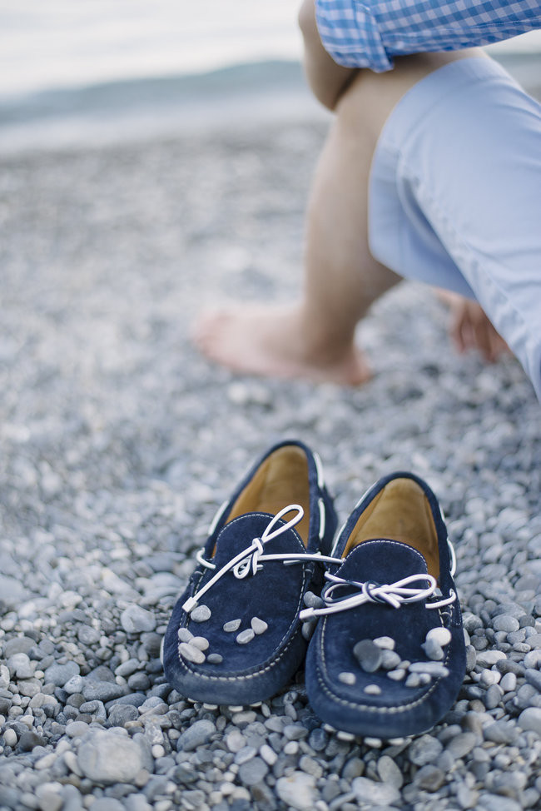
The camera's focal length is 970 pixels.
[request] Is pixel 170,455 or is pixel 129,661 the farther one from the camera? Reply in plain English.
[reply] When pixel 170,455 and pixel 129,661 are compared by camera distance, the farther is pixel 170,455.
[request] How much distance separates the camera from the smooth round stone @ 110,758? Reply in plain English.
[reply] The depth of the smooth round stone @ 110,758 is 628 mm.
[request] distance camera the navy suede loafer @ 388,618
Reply in plain English.
[reply] The distance from the camera to the navy suede loafer @ 388,618 is 657 mm.
[request] Along the viewing direction, how far away is pixel 504,643? Reply in plain English.
[reply] From where the picture was taken, pixel 504,643 is about 692 mm away.
